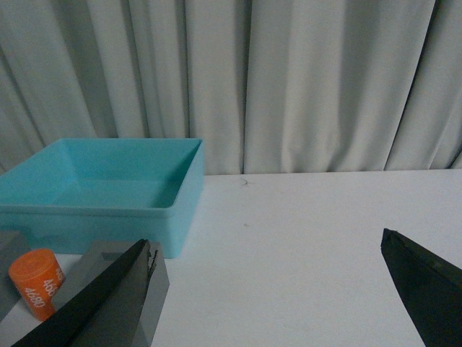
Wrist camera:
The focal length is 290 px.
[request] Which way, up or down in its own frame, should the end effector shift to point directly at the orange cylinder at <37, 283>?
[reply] Down.
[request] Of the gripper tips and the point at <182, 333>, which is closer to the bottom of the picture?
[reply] The point at <182, 333>.
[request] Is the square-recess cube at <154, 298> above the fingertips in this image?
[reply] No.
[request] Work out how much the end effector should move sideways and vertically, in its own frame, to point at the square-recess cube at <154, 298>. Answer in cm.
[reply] Left: 10.0 cm; down: 22.7 cm.
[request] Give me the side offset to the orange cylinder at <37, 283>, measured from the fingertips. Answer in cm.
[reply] Left: 22.7 cm.
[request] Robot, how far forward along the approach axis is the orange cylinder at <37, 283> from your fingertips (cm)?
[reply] 14.0 cm.
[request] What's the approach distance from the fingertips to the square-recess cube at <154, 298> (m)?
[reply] 0.148 m.
